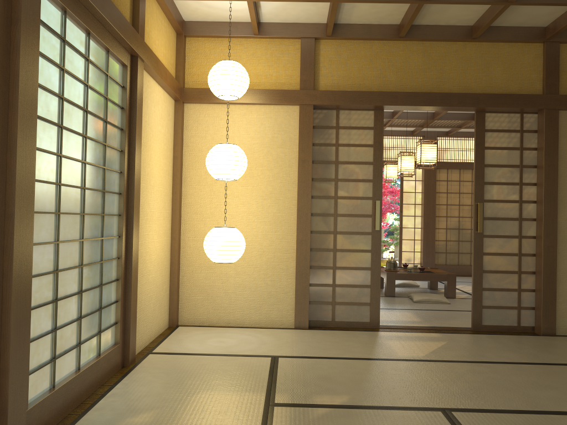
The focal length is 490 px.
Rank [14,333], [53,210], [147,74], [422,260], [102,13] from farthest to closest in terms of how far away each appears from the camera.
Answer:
1. [422,260]
2. [147,74]
3. [102,13]
4. [53,210]
5. [14,333]

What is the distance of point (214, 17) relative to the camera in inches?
189

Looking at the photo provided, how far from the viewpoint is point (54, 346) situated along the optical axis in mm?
2514

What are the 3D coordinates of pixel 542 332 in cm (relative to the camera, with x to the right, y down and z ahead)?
(253, 118, 481)

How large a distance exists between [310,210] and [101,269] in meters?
2.29

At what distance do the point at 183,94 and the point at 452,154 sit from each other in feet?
23.0

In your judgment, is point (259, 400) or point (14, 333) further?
point (259, 400)

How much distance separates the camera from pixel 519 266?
16.4 feet

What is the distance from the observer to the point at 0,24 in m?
1.95

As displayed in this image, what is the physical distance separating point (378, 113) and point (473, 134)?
5928 mm

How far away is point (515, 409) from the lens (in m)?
2.83

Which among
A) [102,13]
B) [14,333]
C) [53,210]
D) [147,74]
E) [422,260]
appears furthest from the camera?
[422,260]

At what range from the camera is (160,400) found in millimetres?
2837

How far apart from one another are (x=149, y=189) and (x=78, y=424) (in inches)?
80.0

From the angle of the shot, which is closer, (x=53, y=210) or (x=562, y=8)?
(x=53, y=210)

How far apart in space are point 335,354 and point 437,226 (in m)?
6.95

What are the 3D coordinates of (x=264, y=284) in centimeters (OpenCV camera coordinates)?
(-19, 72, 491)

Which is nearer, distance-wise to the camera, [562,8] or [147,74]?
[147,74]

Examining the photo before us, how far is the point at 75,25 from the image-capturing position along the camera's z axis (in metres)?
2.68

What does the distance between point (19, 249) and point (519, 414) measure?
2.71 m

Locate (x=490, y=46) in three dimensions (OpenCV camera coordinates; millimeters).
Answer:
(2069, -1659, 4912)

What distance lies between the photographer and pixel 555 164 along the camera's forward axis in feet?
15.8

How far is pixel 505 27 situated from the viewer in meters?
4.84
